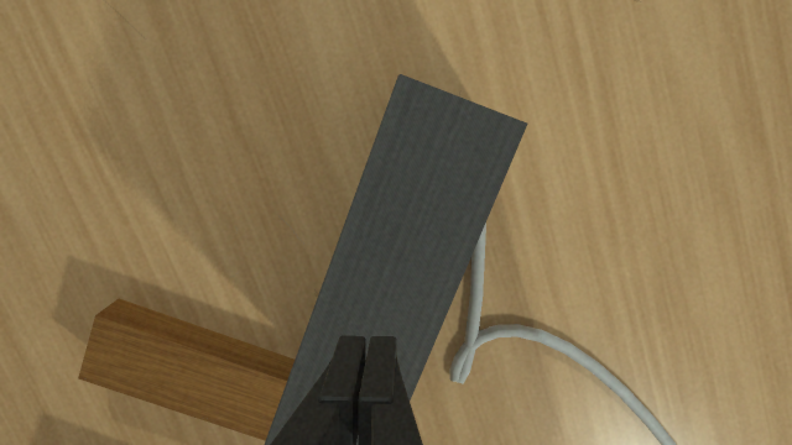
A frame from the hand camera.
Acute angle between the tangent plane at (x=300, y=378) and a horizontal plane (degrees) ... 0
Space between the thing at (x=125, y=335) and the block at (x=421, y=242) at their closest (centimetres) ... 0.4
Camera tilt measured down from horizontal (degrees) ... 77
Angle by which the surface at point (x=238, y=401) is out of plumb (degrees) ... 90
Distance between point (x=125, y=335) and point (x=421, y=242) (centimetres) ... 15.8
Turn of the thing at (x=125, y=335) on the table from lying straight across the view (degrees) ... 21
